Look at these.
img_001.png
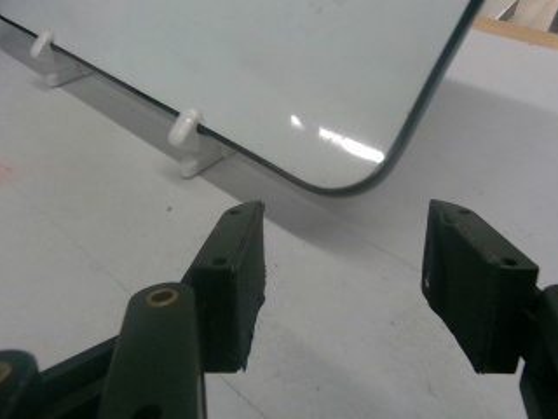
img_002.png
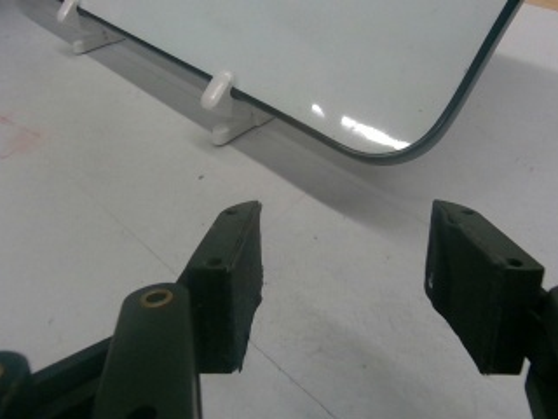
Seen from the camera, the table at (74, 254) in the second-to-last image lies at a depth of 0.201 metres.
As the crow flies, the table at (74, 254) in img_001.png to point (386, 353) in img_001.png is 0.160 metres.
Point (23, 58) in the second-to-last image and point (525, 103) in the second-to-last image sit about 0.422 metres from each other.
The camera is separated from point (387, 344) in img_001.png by 0.157 metres.
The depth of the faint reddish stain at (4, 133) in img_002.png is 0.243 metres.
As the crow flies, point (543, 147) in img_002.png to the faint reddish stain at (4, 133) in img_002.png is 0.320 metres.
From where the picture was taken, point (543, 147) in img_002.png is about 0.206 metres away.
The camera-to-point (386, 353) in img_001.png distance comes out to 0.155 metres.
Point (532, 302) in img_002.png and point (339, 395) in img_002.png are 0.085 metres apart.
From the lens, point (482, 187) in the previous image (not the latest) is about 0.216 metres away.
